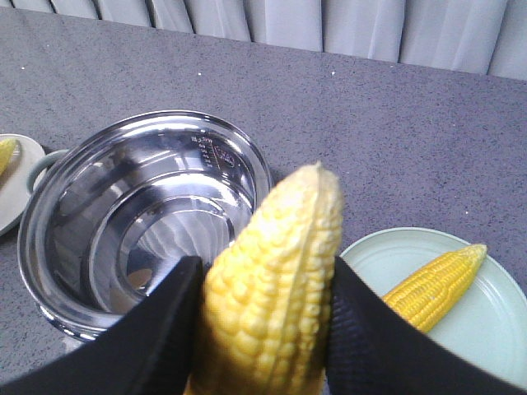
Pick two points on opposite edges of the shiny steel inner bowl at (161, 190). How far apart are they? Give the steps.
True size: about 24.1 cm
Edges: (22, 280), (247, 136)
Size in the image = sqrt((247 - 22)^2 + (280 - 136)^2) = 267 px
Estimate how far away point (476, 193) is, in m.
0.49
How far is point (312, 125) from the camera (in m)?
0.59
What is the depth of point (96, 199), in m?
0.46
